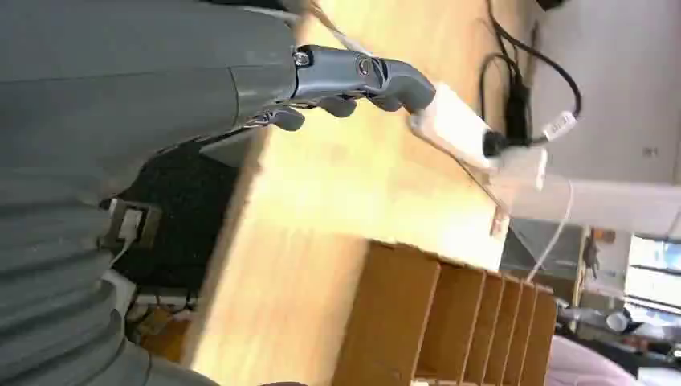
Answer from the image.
Between pixel (x=523, y=100) and the box seen at (x=450, y=322), the greater distance from the camera belongs to pixel (x=523, y=100).
Between pixel (x=491, y=163) and pixel (x=458, y=359), the greater distance from the camera belongs to pixel (x=491, y=163).
In this image, the depth of pixel (x=475, y=354) is roughly 305 mm.
